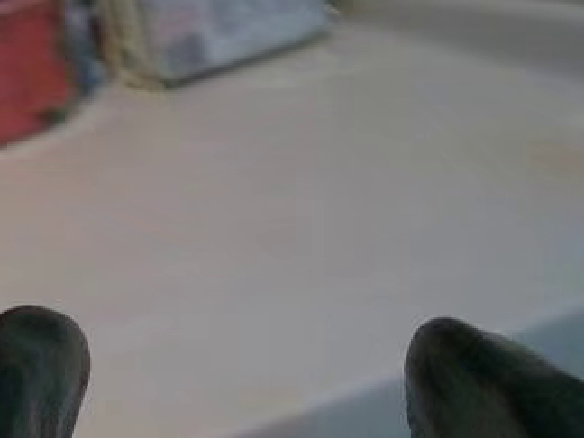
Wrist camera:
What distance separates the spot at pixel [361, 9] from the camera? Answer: 0.522 m
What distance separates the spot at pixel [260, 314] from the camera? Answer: 0.227 m
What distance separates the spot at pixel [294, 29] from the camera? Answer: 0.506 m
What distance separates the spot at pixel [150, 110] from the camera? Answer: 0.449 m
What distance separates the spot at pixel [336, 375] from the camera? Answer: 0.196 m
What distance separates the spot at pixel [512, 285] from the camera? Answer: 0.223 m
